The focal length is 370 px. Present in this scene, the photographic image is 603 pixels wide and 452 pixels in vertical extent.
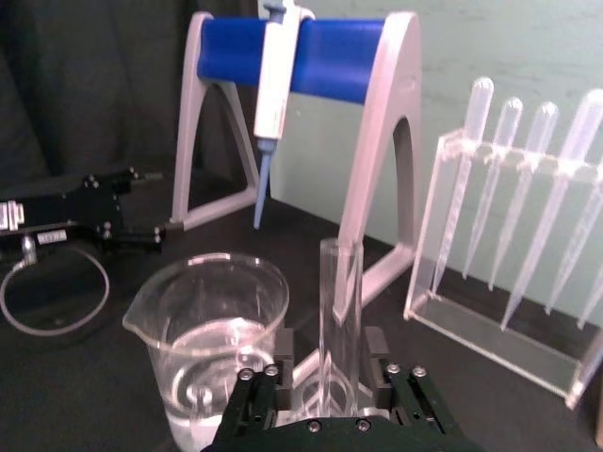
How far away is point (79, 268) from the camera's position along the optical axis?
44.7 centimetres

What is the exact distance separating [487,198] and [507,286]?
0.499 metres

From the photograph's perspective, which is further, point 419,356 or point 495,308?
point 495,308

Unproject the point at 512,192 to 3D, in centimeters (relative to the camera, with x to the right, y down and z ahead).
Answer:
(36.7, -5.9, 64.0)

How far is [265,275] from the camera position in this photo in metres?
0.265

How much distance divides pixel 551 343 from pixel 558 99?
1.301ft

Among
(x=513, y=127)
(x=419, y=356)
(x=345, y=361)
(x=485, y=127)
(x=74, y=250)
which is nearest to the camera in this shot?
(x=345, y=361)

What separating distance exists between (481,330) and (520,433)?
102mm

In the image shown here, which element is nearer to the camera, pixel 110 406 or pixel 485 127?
pixel 110 406

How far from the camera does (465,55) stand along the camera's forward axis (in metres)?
0.613

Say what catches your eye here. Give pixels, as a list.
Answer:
- test tube (337,312)
- beaker (210,339)

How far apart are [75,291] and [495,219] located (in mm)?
666

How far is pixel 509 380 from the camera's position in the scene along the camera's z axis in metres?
0.315

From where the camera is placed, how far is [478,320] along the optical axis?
1.216ft

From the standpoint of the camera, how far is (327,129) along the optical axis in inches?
33.70

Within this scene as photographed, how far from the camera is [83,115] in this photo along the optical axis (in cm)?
69.6

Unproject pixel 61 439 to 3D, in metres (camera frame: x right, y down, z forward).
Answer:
(-0.179, 0.160, 0.275)

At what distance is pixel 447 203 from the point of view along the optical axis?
1.053 ft
